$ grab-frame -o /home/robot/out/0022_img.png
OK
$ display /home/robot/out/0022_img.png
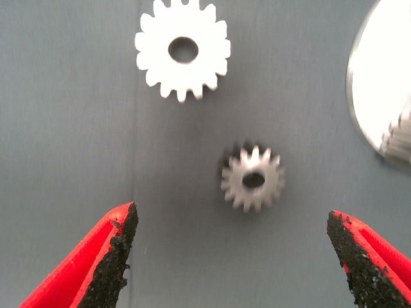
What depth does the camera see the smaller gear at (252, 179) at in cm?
16.8 centimeters
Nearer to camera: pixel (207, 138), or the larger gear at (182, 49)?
the larger gear at (182, 49)
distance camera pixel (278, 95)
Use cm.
17.4 centimeters
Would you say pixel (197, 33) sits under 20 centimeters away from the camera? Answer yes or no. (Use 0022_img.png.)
yes
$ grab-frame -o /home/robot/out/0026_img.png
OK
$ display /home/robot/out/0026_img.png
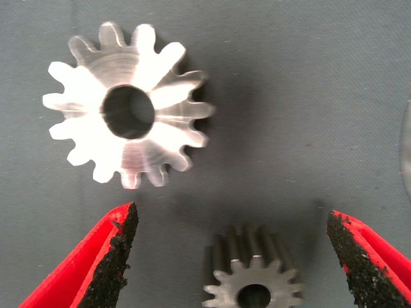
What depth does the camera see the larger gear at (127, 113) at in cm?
9.9 centimeters
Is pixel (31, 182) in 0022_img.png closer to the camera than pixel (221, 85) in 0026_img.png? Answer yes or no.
no
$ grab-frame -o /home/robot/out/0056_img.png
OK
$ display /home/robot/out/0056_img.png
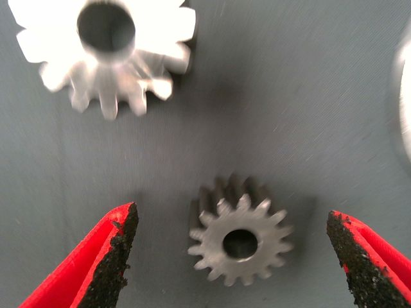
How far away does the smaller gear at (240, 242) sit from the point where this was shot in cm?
10.5 centimeters
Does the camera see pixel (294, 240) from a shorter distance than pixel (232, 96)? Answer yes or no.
no
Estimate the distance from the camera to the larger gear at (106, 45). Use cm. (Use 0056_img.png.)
9.2 centimeters
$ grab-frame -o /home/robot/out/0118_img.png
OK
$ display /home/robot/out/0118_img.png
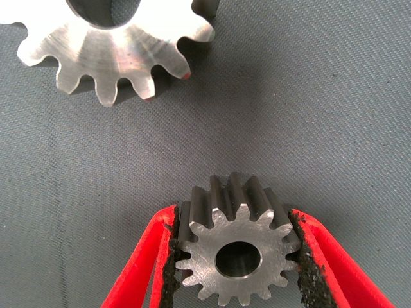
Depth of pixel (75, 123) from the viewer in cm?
9.2 centimeters
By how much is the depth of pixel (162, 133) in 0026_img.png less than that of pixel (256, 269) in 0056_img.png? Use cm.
2.6 centimeters
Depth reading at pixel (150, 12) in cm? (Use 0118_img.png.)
5.5 centimeters
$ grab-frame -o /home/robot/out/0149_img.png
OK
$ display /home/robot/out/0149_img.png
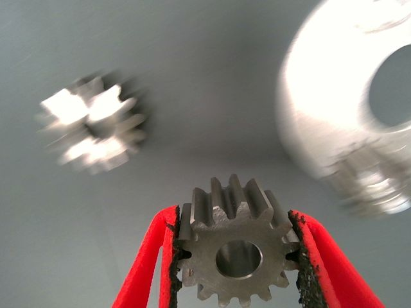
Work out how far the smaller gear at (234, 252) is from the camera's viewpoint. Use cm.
8.9 centimeters
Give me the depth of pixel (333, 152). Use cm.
16.9 centimeters
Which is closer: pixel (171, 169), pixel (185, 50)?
pixel (185, 50)
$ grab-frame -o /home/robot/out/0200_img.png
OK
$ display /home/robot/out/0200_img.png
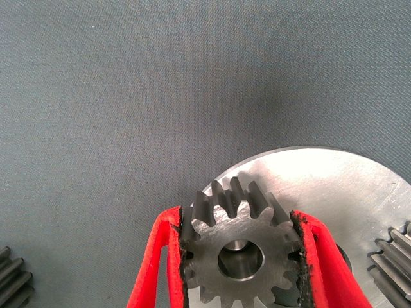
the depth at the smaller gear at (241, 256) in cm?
8.9 centimeters
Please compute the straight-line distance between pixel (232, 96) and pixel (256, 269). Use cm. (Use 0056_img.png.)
7.4 centimeters
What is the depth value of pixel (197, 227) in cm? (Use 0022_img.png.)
19.9 centimeters
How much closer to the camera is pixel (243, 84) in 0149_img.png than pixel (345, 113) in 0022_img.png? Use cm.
2.8 centimeters
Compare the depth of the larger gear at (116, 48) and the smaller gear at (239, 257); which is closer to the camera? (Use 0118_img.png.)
the larger gear
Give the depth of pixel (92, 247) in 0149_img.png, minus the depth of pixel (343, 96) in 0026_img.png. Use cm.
10.7 centimeters
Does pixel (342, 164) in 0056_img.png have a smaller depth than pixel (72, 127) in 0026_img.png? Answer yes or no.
no
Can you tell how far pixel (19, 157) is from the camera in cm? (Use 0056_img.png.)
11.0 centimeters
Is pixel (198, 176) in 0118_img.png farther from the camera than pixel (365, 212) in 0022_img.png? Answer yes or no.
no
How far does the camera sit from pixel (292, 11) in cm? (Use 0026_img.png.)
9.8 centimeters
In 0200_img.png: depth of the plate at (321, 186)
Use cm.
12.5 centimeters
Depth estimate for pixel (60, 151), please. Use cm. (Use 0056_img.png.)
11.0 centimeters
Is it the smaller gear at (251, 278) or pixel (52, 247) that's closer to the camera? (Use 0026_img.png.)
the smaller gear at (251, 278)
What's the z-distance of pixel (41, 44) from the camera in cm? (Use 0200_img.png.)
11.9 centimeters
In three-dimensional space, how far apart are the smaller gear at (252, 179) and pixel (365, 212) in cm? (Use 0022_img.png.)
11.2 centimeters
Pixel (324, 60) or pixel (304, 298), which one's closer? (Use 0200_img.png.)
pixel (304, 298)
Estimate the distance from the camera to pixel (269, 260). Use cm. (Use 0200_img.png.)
8.2 centimeters
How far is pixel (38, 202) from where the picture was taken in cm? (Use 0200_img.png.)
13.7 centimeters
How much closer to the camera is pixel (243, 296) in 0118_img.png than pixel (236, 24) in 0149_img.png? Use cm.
5.5 centimeters
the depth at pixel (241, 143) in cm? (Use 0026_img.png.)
11.1 centimeters
